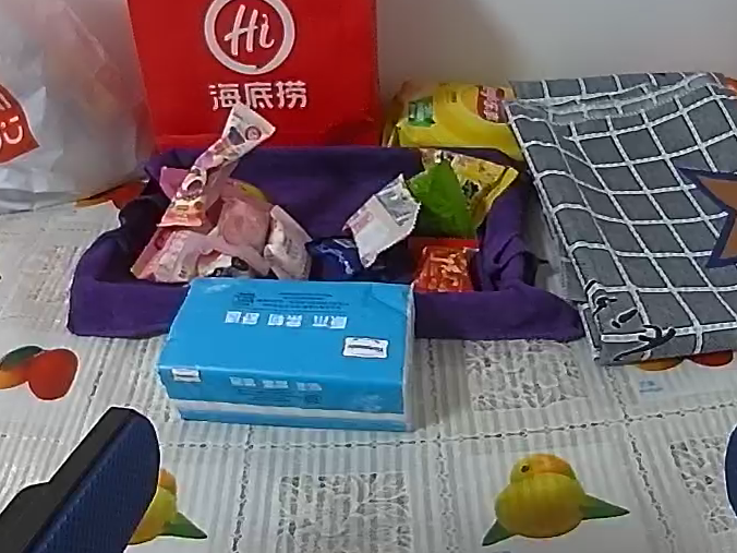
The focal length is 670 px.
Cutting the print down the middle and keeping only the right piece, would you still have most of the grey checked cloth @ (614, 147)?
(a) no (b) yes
(b) yes
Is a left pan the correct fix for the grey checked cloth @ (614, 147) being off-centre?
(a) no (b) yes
(a) no
